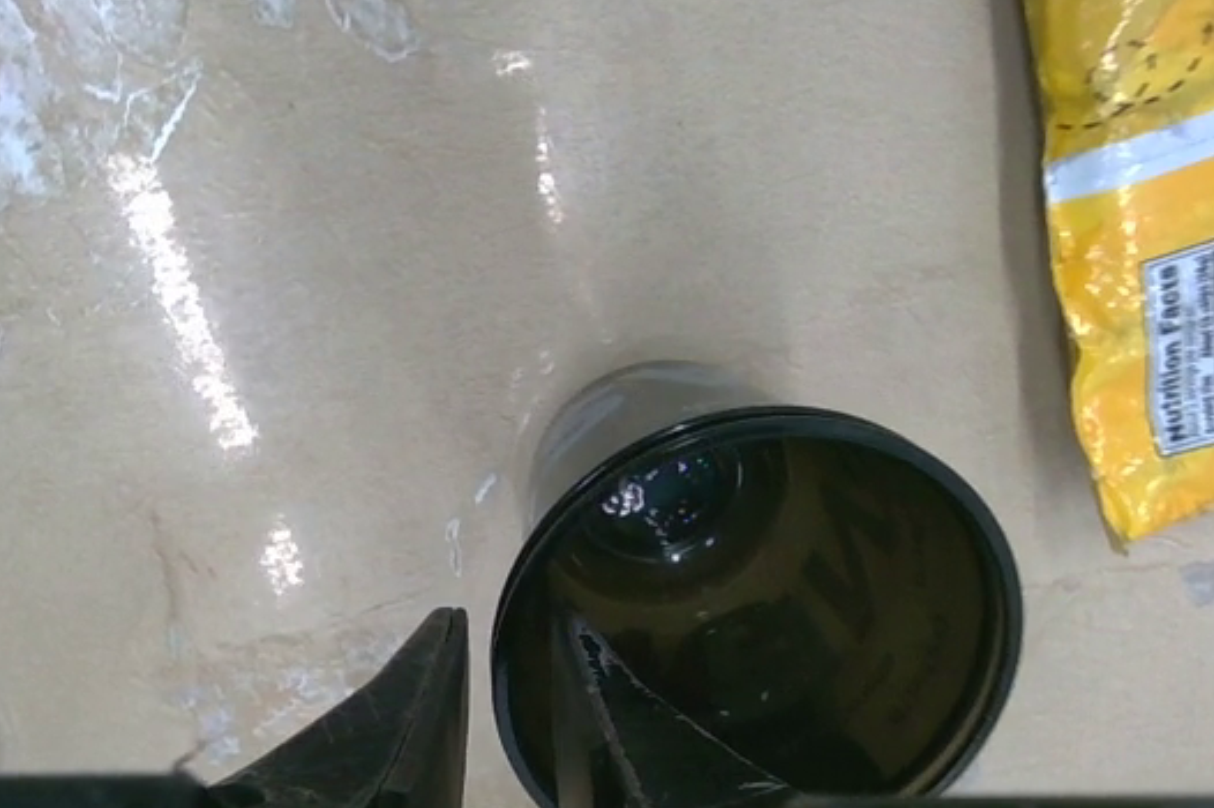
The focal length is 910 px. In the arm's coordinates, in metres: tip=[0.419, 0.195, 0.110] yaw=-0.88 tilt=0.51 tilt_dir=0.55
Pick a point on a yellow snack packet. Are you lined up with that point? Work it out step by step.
Yellow snack packet: pixel (1132, 28)
Going straight down, the gripper lands at: (508, 626)
Offset right in the picture ~ 0.134 m
Offset up in the picture ~ 0.098 m
Picture right, in the arm's axes = (cos(yaw), sin(yaw)) = (cos(-0.88), sin(-0.88)) = (0.637, -0.771)
Picture up, in the arm's axes = (-sin(yaw), cos(yaw)) = (0.771, 0.637)
Move = offset right * picture right + offset up * picture up = 0.134 * (0.637, -0.771) + 0.098 * (0.771, 0.637) = (0.161, -0.041) m
Target = tip + move = (0.419, 0.195) + (0.161, -0.041) = (0.580, 0.154) m
Distance to move = sqrt(0.161**2 + (-0.041)**2) = 0.166 m
Lined up (within 0.02 m)? 0.166 >= 0.02, so no
